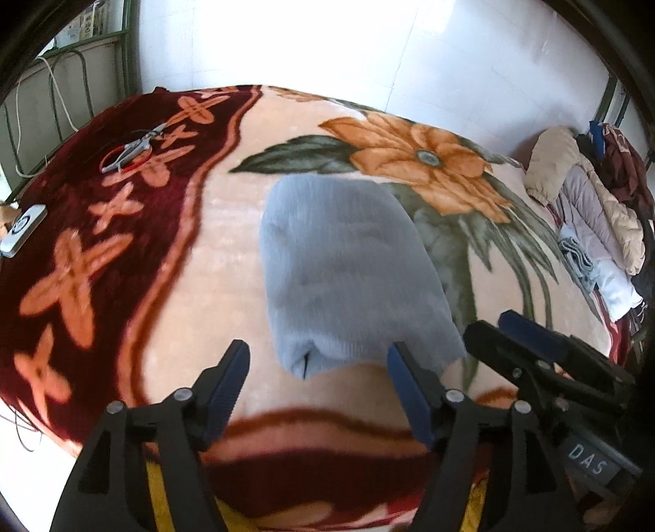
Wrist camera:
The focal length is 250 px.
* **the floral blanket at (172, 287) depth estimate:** 20.6 centimeters.
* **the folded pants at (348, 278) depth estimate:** 19.6 centimeters.
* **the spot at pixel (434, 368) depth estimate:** 15.6 centimeters.
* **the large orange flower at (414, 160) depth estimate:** 48.2 centimeters.
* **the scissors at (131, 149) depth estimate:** 33.3 centimeters.
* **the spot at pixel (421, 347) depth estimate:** 16.5 centimeters.
